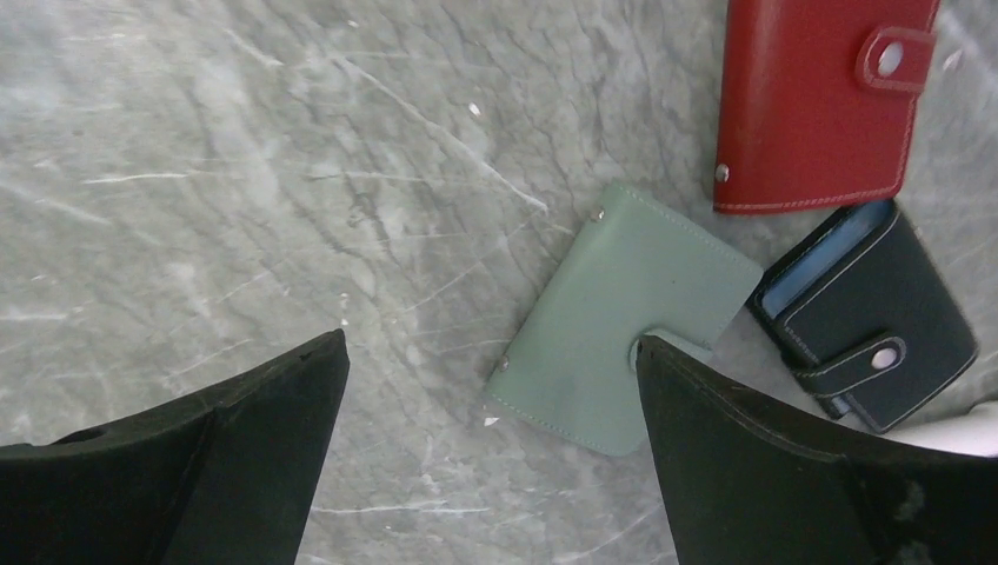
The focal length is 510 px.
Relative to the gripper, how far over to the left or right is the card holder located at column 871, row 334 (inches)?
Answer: Right: 6.7 in
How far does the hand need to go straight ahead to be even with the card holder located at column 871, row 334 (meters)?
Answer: 0.047 m
